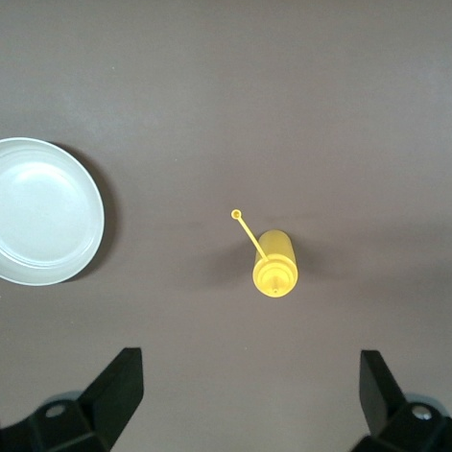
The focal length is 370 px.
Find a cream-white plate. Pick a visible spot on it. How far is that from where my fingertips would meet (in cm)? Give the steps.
Where the fingertips would meet: at (254, 358), depth ~ 16.4 cm
Cream-white plate: at (36, 207), depth ~ 50.6 cm
Ahead = object depth - fingertip depth = 50.6 - 16.4 = 34.2 cm
Right of the fingertips ~ -32.2 cm
Down from the fingertips ~ -8.1 cm
Straight-line distance = sqrt(ahead**2 + right**2 + down**2) = sqrt(34.2**2 + (-32.2)**2 + (-8.1)**2) = 47.7 cm
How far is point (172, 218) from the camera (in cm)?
51.8
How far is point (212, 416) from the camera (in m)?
0.573
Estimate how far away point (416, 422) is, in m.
0.100
